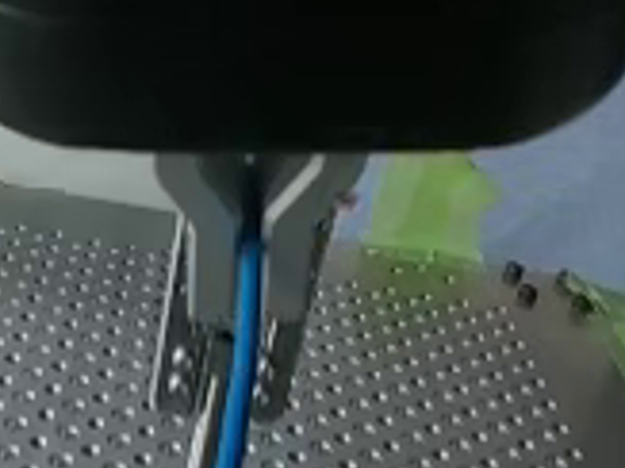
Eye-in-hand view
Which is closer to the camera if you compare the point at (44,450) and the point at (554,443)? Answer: point at (44,450)
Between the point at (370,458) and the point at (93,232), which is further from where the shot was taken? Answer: point at (93,232)
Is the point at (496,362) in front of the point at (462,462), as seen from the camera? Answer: No.
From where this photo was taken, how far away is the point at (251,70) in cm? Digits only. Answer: 8.9
